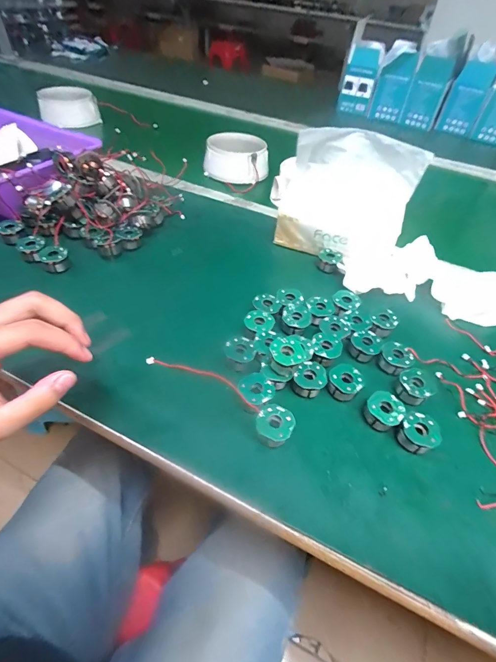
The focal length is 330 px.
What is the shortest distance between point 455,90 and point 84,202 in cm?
93.2

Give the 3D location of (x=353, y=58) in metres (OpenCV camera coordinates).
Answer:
(0.274, -0.706, 0.861)

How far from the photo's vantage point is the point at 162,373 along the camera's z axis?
1.035 feet

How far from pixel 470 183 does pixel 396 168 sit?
747 mm

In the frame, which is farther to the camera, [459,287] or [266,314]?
[459,287]

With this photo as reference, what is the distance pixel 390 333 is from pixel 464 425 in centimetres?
11.5

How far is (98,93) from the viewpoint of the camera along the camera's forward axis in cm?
105.5

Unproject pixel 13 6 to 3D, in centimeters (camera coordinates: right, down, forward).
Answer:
(-87.2, -120.5, 125.0)

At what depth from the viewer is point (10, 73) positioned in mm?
1192

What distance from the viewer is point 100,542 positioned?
417 mm

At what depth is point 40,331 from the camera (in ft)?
0.69

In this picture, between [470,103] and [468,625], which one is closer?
[468,625]

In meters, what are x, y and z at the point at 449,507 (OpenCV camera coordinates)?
(0.159, 0.139, 0.261)

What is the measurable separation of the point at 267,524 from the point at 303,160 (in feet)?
1.34

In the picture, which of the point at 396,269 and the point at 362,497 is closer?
the point at 362,497

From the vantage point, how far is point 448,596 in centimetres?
22.0

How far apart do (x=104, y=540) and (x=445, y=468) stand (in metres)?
0.40

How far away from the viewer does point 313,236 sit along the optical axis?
1.485ft

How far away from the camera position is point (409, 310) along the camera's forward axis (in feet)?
1.32

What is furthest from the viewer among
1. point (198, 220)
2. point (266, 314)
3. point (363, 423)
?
point (198, 220)

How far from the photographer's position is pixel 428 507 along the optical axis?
260mm

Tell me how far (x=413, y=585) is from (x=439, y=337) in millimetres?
253

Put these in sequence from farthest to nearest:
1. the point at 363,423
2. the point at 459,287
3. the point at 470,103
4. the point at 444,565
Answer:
the point at 470,103
the point at 459,287
the point at 363,423
the point at 444,565
